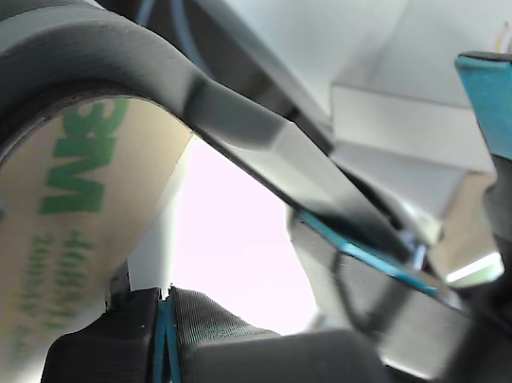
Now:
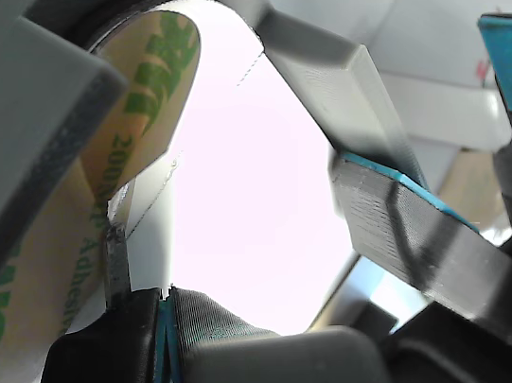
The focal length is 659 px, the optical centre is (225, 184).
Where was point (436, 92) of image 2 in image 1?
[441, 114]
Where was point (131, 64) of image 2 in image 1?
[36, 167]
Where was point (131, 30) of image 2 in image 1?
[30, 136]
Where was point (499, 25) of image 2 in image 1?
[475, 67]
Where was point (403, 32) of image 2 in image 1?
[411, 50]
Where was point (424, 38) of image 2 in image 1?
[432, 56]
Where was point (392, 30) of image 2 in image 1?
[399, 48]
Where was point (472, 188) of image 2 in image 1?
[479, 212]
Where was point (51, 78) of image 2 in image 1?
out of view
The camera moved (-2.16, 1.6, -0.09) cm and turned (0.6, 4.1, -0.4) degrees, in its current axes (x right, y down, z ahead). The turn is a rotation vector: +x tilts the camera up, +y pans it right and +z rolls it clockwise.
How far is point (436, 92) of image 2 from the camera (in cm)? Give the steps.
In image 1: (441, 114)
Lens distortion: too large to triangulate
Depth ≈ 30.4 cm
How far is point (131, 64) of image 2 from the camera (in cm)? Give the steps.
In image 1: (36, 167)
Lens distortion: too large to triangulate
Depth ≈ 9.5 cm
